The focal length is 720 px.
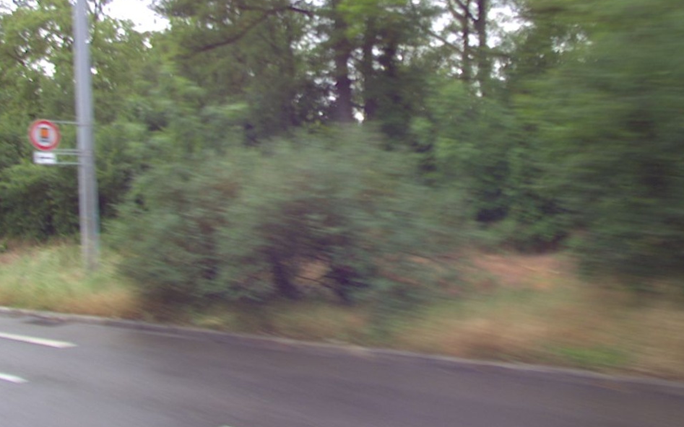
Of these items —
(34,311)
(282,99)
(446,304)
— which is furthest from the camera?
(282,99)

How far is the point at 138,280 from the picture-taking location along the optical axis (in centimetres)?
1171

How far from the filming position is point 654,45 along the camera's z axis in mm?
7788

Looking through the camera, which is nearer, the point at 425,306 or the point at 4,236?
the point at 425,306

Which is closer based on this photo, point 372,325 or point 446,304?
point 372,325

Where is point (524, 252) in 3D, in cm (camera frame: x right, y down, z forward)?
(371, 79, 1514)

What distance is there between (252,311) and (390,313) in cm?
238

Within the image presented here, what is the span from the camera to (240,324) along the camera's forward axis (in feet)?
32.0

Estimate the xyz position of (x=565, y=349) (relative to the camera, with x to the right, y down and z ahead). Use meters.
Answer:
(2.16, 1.29, 7.17)

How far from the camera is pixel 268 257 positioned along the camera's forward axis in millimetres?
9439

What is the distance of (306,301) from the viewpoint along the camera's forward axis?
10.6 meters

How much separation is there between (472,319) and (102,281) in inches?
315

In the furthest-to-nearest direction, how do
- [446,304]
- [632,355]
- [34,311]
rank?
[34,311]
[446,304]
[632,355]

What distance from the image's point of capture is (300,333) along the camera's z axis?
9.01 metres

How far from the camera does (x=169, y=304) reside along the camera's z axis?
37.3 feet

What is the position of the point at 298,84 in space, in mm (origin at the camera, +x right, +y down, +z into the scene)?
(-1385, -3963, 22731)

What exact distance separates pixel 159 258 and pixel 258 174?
1.95m

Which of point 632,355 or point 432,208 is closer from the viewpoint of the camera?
point 632,355

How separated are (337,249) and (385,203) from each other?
84 cm

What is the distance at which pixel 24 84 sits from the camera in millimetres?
30873

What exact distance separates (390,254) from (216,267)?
2491mm

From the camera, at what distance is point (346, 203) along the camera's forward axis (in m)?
9.72

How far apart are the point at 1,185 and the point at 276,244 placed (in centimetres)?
2020
